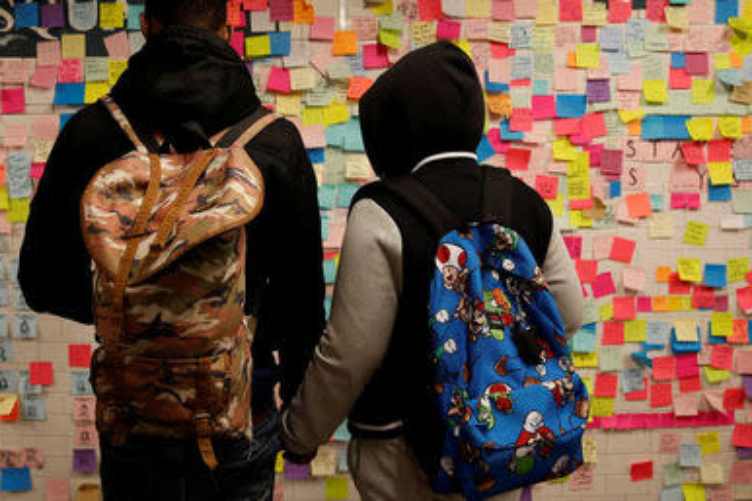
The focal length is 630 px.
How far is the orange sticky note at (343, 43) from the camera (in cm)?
220.9
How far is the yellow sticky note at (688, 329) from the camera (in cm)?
232.6
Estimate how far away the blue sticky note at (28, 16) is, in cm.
219.5
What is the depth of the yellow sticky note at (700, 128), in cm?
229.1
